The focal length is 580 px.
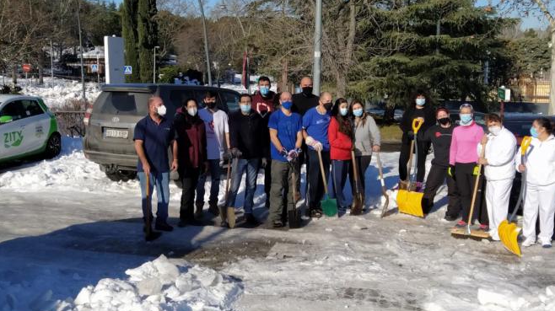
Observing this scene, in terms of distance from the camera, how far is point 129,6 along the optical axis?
4515 centimetres

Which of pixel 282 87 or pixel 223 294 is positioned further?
pixel 282 87

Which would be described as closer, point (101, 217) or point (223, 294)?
point (223, 294)

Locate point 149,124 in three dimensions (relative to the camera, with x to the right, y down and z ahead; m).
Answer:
(-1.65, -0.40, 7.43)

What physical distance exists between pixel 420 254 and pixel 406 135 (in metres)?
3.71

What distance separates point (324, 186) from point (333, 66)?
13.2 metres

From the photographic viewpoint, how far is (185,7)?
6150 centimetres

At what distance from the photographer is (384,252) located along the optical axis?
707cm

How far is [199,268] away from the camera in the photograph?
5.96 m

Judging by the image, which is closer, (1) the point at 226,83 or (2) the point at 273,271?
(2) the point at 273,271

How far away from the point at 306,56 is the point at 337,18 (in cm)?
369

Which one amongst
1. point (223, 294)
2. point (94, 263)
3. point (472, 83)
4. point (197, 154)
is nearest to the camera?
point (223, 294)

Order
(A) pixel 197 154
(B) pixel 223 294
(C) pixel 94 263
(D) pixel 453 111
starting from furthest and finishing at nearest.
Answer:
(D) pixel 453 111 → (A) pixel 197 154 → (C) pixel 94 263 → (B) pixel 223 294

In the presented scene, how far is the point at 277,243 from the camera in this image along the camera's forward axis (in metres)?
7.37

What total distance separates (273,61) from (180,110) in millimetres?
14280

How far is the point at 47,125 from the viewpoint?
13.8 m

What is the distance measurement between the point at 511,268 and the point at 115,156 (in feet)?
21.6

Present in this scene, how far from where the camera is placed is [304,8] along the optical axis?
19463 mm

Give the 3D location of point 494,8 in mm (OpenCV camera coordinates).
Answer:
(8176, -5559, 21898)

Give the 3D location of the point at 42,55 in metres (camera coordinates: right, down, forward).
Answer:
(-20.25, -8.65, 49.33)

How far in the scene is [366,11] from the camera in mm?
23984

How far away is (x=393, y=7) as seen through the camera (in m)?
24.8

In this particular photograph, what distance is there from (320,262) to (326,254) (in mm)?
344
